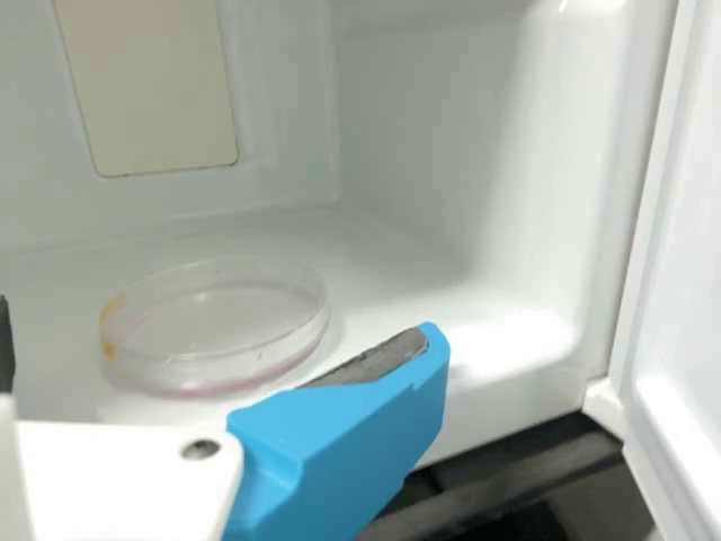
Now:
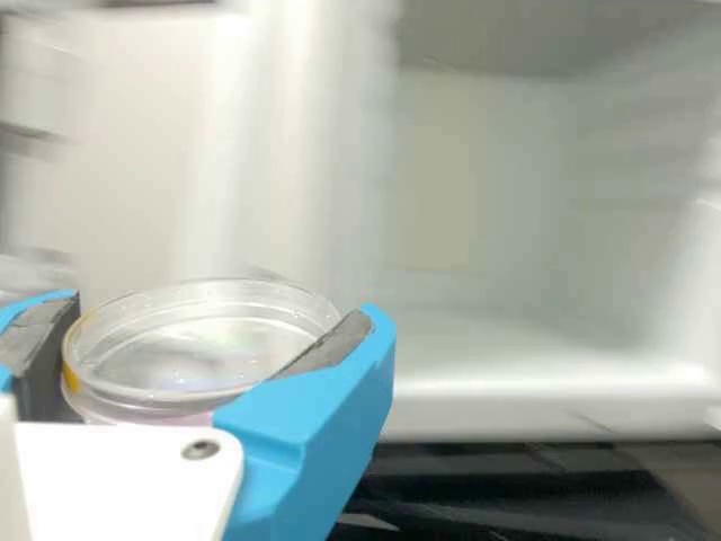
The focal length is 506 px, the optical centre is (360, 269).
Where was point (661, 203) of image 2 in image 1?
[496, 24]
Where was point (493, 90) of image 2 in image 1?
out of view
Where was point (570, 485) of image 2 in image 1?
out of view
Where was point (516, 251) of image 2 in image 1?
[310, 129]
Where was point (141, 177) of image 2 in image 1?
out of view
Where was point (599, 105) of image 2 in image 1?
out of view
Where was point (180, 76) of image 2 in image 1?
out of view
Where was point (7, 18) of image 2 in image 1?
out of view
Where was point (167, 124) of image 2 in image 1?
out of view
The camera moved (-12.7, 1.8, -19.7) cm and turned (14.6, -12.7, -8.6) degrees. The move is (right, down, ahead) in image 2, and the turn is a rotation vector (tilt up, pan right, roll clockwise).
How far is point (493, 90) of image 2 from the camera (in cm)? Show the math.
In image 1: out of view, so can't triangulate
Estimated depth ≈ 58.1 cm
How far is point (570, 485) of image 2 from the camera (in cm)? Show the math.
In image 1: out of view, so can't triangulate
Estimated depth ≈ 33.7 cm
